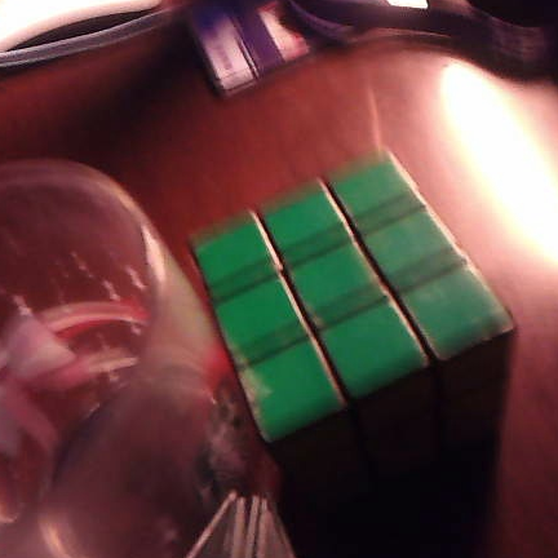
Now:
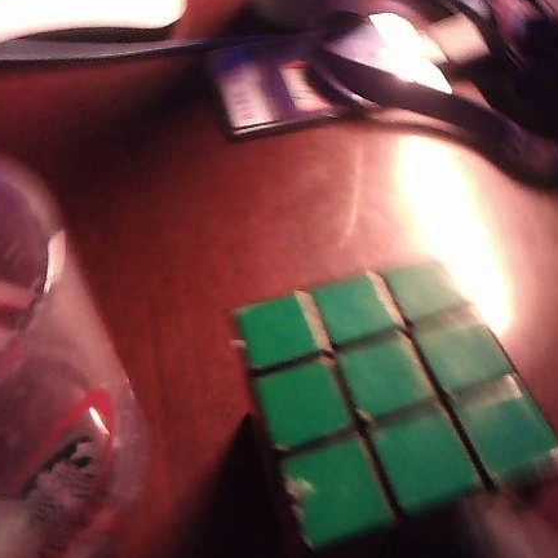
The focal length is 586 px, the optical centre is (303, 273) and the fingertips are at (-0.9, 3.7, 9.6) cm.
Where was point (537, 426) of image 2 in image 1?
[478, 291]
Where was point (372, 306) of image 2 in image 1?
[320, 213]
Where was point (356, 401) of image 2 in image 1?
[307, 306]
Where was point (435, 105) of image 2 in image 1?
[412, 18]
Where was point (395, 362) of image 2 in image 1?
[342, 261]
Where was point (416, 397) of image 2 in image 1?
[362, 290]
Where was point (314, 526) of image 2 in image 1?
[268, 422]
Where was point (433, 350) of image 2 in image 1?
[377, 242]
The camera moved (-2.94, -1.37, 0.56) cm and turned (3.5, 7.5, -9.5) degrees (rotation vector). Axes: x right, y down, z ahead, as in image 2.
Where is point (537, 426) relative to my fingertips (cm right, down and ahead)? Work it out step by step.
Same point in image 1: (478, 291)
Lens distortion: small
Without the rotation = (478, 291) rotated by (-3.5, -7.5, 9.5) degrees = (390, 348)
Shift in x = 390 - 537 = -147 px
Pixels from centre = 390 - 303 = 87 px
Depth = (focal length * move right - pixels from centre * move ahead) / shift = (586 * (-2.94) - 87 * 0.56) / (-147) = (-1722.84 - 48.72) / (-147) = -1771.56 / (-147) = 12.1 cm
Right of the camera = (x - centre x) * depth / focal length = (537 - 303) * 12.1 / 586 = 4.8 cm
Down from the camera = (y - centre y) * depth / focal length = (426 - 273) * 12.1 / 586 = 3.2 cm
Offset = (right, down, depth) - fingertips = (4.8, 3.2, 12.1) - (-0.9, 3.7, 9.6) = (5.7, -0.5, 2.5) cm
If I closed now, would that point be between the fingertips? no
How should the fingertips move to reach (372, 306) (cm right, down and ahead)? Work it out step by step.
Same point in image 1: (320, 213)
Lens distortion: small
Without the rotation = (320, 213) rotated by (-3.5, -7.5, 9.5) degrees = (250, 246)
Shift in x = 250 - 372 = -122 px
Pixels from centre = 250 - 303 = -53 px
Depth = (focal length * move right - pixels from centre * move ahead) / shift = (586 * (-2.94) - (-53) * 0.56) / (-122) = (-1722.84 - (-29.68)) / (-122) = -1693.16 / (-122) = 13.9 cm
Right of the camera = (x - centre x) * depth / focal length = (372 - 303) * 13.9 / 586 = 1.6 cm
Down from the camera = (y - centre y) * depth / focal length = (306 - 273) * 13.9 / 586 = 0.8 cm
Offset = (right, down, depth) - fingertips = (1.6, 0.8, 13.9) - (-0.9, 3.7, 9.6) = (2.5, -2.9, 4.3) cm
If I closed now, would that point be between the fingertips? no
